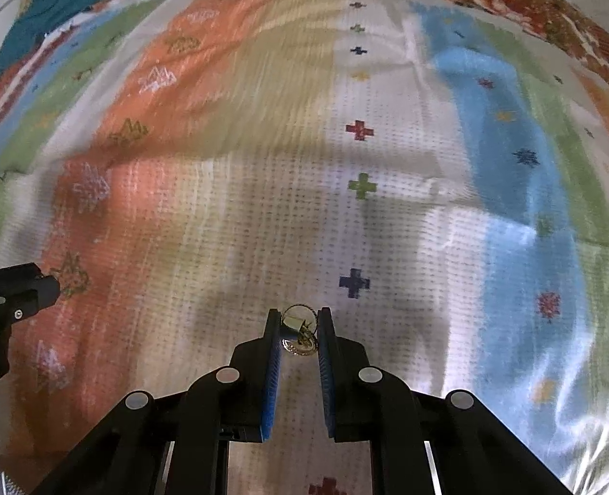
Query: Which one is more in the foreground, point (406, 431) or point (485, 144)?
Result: point (406, 431)
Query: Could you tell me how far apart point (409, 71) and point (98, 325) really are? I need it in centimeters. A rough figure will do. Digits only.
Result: 32
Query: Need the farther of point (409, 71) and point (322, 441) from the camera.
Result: point (409, 71)
